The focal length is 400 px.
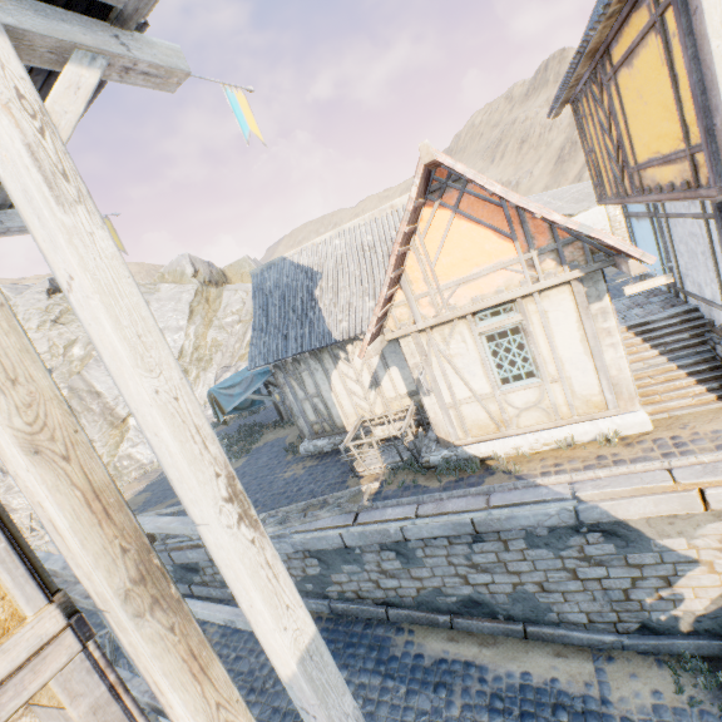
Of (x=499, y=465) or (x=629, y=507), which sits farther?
(x=499, y=465)

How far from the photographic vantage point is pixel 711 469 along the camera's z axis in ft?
20.2

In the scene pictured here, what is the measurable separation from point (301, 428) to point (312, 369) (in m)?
2.78

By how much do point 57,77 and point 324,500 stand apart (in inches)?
364

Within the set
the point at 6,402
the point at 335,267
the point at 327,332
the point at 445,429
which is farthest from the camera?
the point at 335,267

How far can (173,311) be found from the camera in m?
33.5

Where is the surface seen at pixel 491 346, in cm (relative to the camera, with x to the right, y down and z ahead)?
(271, -31, 834)

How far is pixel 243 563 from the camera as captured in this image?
2.42 meters

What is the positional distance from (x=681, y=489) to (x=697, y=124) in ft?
16.9

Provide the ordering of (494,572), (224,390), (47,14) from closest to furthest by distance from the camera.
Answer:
1. (47,14)
2. (494,572)
3. (224,390)

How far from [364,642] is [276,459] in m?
6.98

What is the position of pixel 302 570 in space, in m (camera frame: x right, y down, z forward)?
(-1.40, 4.99, 9.56)

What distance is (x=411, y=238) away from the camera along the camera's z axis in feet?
25.9

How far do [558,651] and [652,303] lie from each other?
26.7 feet

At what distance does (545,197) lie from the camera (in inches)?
1195

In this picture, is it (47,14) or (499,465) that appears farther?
(499,465)

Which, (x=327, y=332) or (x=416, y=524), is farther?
(x=327, y=332)

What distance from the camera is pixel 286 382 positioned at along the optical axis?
1316cm

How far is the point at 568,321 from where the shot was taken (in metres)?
7.73

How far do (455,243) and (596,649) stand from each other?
317 inches

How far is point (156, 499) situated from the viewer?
51.0 feet

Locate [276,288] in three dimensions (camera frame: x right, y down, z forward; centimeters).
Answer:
(-289, -247, 1363)

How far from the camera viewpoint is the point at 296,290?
43.2 ft
